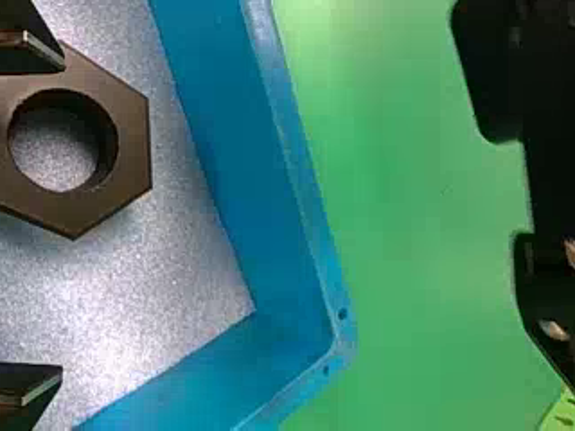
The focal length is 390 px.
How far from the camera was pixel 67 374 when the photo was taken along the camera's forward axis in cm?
22.3

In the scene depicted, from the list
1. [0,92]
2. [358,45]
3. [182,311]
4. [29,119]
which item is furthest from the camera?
[358,45]

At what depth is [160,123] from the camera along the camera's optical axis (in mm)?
263

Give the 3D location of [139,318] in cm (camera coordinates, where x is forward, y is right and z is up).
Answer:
(25.1, -10.0, -6.9)

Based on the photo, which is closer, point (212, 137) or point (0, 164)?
point (0, 164)

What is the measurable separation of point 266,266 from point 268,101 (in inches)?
4.50

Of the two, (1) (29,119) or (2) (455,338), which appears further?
(2) (455,338)

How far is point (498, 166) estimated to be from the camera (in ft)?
2.015

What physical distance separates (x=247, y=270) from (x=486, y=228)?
0.432 meters

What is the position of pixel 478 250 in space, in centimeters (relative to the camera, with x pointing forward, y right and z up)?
(57.2, 26.9, -5.0)

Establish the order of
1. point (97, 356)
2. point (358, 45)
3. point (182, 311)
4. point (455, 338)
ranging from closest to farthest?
point (97, 356)
point (182, 311)
point (358, 45)
point (455, 338)

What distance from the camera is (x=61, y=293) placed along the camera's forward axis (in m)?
0.222

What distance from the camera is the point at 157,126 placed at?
26.2 cm

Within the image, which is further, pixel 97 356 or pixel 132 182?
pixel 97 356

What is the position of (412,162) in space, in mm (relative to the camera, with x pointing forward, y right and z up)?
(473, 146, 63)

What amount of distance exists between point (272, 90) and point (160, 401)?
0.648 ft

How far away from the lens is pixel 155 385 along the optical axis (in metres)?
0.248

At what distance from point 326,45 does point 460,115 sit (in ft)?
0.832

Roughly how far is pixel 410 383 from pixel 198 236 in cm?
34.2

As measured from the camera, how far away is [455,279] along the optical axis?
533 mm

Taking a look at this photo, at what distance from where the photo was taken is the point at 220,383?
239 mm

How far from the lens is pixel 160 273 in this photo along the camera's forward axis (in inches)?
10.29

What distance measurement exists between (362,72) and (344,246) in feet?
0.608
